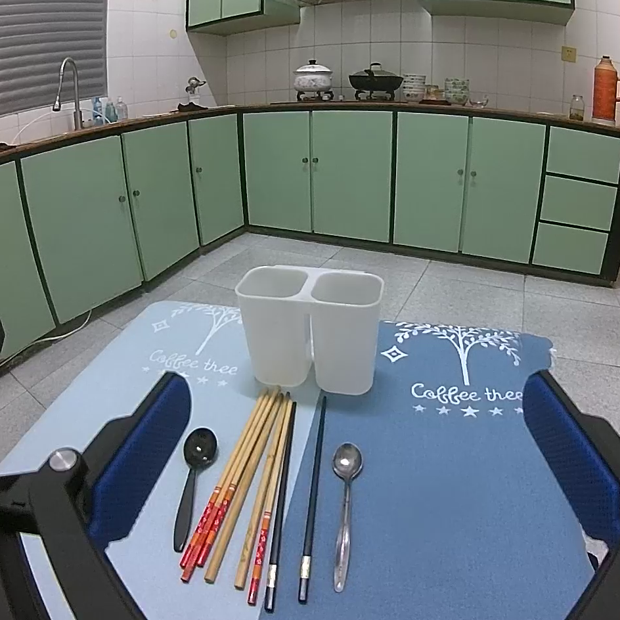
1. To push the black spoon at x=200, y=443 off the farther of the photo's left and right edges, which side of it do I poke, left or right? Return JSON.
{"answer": "left"}
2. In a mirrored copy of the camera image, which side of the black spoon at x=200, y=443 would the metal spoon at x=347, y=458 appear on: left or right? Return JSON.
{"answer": "left"}
